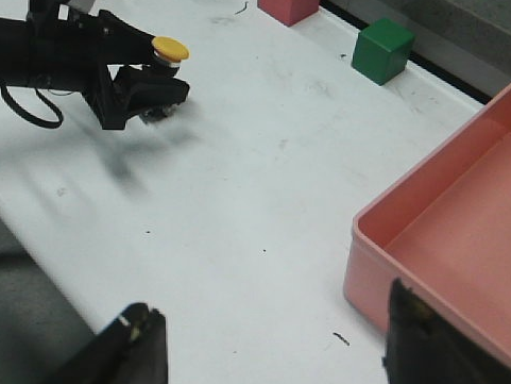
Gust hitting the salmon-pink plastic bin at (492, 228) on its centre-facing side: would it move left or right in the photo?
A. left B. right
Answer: B
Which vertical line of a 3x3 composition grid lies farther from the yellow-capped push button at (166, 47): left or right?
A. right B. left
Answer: A
